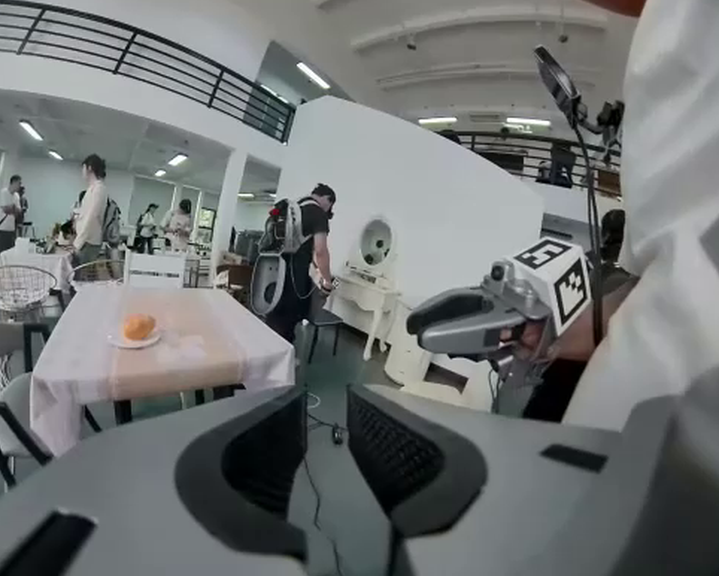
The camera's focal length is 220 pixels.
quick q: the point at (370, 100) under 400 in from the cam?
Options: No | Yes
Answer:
Yes
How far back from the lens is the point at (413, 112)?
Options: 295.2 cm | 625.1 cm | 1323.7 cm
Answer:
625.1 cm
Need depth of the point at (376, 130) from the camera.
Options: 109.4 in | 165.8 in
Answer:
109.4 in
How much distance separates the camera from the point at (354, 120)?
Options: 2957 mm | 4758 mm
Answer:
2957 mm
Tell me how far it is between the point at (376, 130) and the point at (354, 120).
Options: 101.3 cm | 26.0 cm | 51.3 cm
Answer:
51.3 cm
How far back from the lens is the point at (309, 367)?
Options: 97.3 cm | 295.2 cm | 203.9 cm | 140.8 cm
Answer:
203.9 cm
